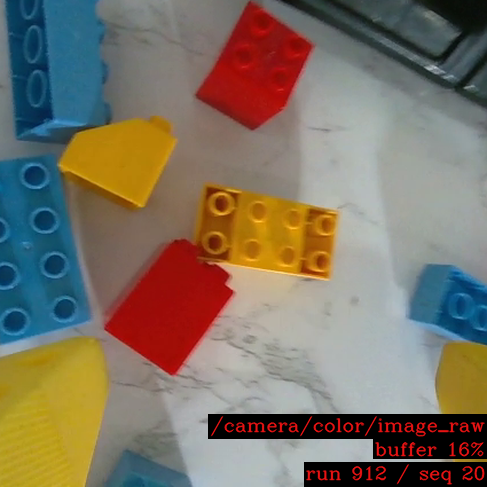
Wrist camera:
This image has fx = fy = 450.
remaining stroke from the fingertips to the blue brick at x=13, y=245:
6.2 cm.
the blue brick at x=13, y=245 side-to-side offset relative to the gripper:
Left 9.1 cm.
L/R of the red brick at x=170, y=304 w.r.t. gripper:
Left.
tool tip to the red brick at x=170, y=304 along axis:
5.9 cm.
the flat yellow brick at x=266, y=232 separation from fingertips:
9.8 cm.
